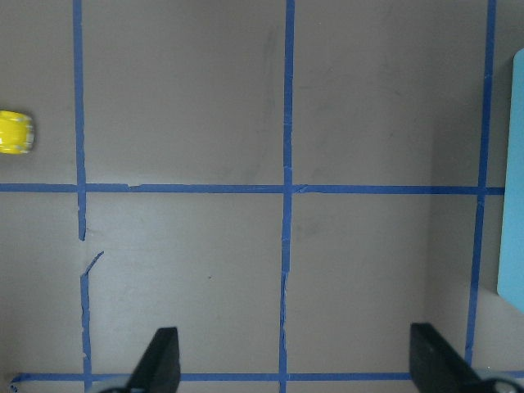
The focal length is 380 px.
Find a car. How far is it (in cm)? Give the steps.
Location: (14, 132)
Opposite edges: (17, 112), (17, 154)
Apparent span = 154 - 112 = 42 px
Actual span: about 4.8 cm
Distance from the camera = focal length * actual span / apparent span = 380 * 4.8 / 42 = 43.4 cm
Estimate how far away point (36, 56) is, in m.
0.438
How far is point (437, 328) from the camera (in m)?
0.484
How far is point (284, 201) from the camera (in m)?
0.462
